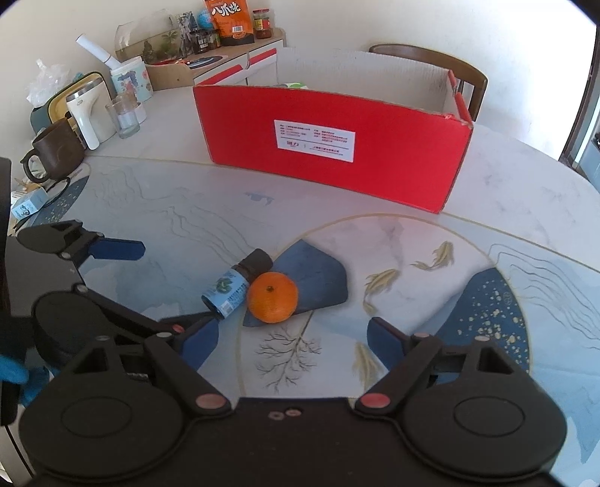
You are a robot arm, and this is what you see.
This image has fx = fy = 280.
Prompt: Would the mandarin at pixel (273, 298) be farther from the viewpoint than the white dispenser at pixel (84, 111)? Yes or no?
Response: No

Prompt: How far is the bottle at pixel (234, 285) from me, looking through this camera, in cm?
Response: 20.1

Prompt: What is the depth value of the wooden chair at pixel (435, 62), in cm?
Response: 73.7

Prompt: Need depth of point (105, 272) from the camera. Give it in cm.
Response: 24.7

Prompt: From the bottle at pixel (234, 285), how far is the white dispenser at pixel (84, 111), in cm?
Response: 48.5

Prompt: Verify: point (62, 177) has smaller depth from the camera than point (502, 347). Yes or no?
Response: No

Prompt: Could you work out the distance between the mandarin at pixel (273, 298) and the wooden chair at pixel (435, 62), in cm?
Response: 105.7

